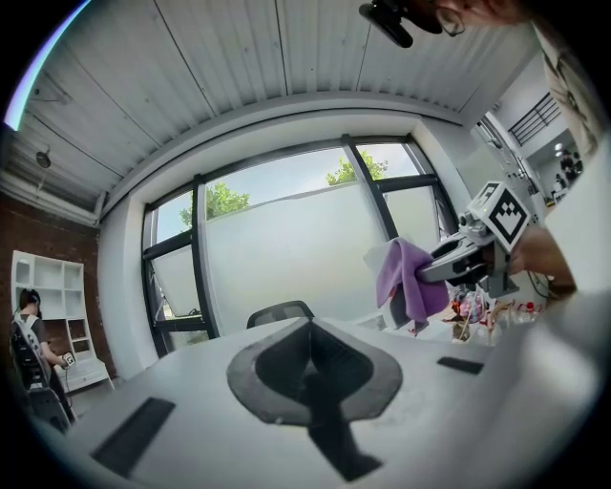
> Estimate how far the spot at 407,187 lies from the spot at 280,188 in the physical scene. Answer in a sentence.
My estimate is 126 centimetres.
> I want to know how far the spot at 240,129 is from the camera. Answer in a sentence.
It's roughly 105 centimetres from the lens.
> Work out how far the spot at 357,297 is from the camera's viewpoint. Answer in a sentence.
Its depth is about 111 centimetres.
